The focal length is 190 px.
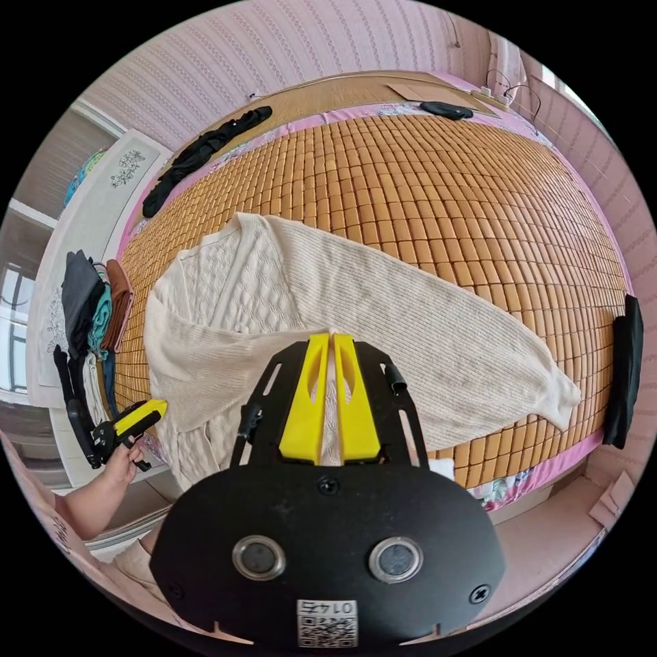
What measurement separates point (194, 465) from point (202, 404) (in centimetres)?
15.3

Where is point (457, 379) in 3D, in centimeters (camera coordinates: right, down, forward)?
(15.0, 5.3, 19.4)

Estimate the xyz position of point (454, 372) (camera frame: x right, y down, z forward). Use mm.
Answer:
(146, 44, 196)

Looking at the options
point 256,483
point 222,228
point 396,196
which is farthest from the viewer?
point 222,228

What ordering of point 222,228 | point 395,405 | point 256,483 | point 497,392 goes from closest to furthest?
point 256,483 → point 395,405 → point 497,392 → point 222,228

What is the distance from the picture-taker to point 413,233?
0.785 ft

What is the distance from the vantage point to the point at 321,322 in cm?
24.6

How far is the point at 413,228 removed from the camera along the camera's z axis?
0.786 ft

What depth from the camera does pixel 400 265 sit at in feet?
0.754

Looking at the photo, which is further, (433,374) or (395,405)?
(433,374)

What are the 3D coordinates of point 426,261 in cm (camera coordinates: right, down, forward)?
(12.9, -10.0, 23.0)

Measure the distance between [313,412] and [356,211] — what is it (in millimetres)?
301

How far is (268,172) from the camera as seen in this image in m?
0.338

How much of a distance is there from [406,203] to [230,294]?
1.084 feet

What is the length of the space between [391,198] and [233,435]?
453 mm

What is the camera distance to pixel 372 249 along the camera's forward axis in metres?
0.241

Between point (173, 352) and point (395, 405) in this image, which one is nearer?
point (395, 405)

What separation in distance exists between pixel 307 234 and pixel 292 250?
1.38 inches

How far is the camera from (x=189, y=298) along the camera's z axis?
13.12 inches

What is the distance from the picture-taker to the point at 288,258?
0.273 m

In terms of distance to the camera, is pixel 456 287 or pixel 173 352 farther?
pixel 173 352

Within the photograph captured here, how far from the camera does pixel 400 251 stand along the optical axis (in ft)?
0.788

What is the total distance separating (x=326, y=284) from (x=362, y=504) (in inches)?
9.69
